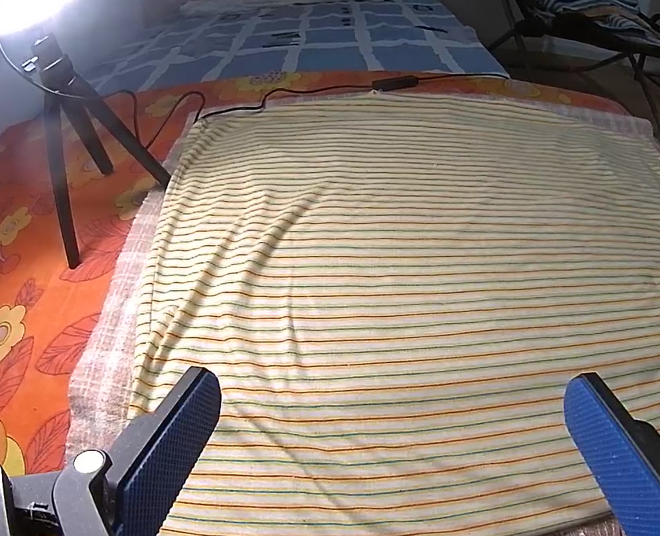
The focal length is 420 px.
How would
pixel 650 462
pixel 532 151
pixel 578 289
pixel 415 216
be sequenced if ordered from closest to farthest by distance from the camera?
pixel 650 462
pixel 578 289
pixel 415 216
pixel 532 151

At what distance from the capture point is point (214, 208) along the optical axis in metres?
0.370

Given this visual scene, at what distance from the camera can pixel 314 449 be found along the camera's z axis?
22.4 centimetres

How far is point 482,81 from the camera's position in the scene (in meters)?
0.595

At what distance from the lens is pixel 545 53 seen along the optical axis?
64.71 inches

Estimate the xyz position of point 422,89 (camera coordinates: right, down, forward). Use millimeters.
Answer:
(129, -258, 562)

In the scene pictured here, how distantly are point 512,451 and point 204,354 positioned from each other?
0.201m

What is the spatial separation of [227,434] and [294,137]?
1.038ft

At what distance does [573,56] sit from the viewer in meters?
1.627

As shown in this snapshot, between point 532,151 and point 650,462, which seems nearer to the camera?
point 650,462

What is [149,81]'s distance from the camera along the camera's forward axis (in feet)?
2.422

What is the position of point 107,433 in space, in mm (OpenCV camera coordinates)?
(-145, 104, 229)

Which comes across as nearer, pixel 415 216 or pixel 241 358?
pixel 241 358

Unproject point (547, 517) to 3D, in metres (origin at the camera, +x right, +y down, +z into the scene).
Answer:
(0.114, 0.140, 0.181)

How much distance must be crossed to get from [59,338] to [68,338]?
0.035ft

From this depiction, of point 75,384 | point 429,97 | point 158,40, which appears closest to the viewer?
point 75,384

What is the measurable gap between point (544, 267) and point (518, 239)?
0.113ft

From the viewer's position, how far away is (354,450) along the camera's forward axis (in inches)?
8.75

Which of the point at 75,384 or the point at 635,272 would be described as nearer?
the point at 75,384

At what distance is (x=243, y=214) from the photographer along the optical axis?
0.359m

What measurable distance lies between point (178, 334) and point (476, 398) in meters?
0.199

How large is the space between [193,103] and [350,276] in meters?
0.420

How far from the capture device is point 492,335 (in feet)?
0.868
